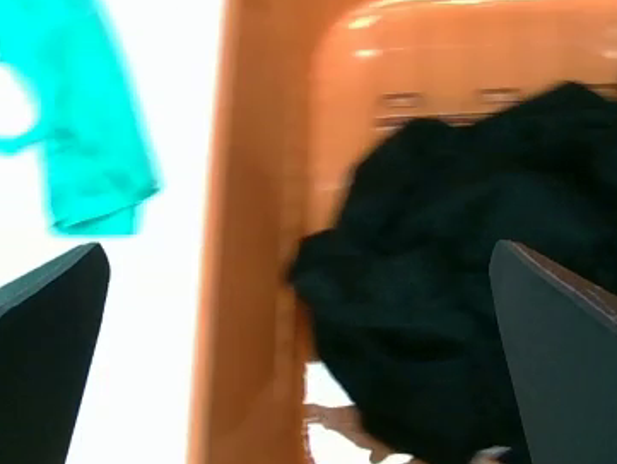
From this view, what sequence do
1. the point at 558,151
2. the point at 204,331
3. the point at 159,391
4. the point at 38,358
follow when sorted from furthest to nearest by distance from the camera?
the point at 159,391 > the point at 558,151 > the point at 204,331 > the point at 38,358

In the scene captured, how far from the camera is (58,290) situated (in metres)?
0.124

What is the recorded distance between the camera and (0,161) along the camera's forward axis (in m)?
0.530

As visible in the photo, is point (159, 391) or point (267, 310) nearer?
point (267, 310)

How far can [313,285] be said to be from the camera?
0.365m

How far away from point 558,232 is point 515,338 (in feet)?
0.692

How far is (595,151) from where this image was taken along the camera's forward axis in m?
0.348

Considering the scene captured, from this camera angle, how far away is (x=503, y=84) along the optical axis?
0.434 metres

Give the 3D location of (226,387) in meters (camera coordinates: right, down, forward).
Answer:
(-0.037, 0.070, 0.306)

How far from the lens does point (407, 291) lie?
346 mm

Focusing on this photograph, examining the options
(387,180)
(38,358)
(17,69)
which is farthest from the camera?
(17,69)

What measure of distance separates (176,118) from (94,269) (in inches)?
14.79

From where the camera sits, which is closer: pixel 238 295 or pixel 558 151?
pixel 238 295

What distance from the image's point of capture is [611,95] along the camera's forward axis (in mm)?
417

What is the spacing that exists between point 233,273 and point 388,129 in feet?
0.592

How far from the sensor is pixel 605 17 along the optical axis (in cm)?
42.7

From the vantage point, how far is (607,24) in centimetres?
42.6

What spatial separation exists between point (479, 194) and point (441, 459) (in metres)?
0.143

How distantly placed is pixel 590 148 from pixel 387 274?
128mm

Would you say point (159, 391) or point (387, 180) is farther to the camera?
point (159, 391)

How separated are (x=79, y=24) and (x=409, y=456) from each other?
39.5cm

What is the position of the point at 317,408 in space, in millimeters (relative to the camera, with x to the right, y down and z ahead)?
(5, 108, 421)

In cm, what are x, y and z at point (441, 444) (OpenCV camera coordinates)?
(6.9, 10.9, 35.4)
